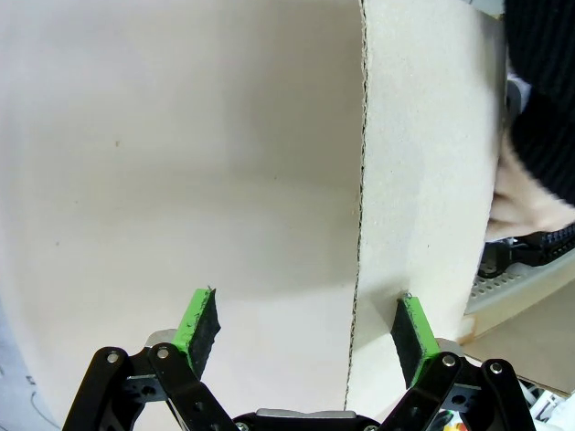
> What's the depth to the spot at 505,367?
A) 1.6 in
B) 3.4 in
B
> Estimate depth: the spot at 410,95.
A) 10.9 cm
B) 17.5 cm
A
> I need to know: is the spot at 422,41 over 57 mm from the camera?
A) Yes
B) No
A
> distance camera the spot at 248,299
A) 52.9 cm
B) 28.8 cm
B
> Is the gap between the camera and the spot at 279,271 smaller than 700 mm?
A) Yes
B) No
A
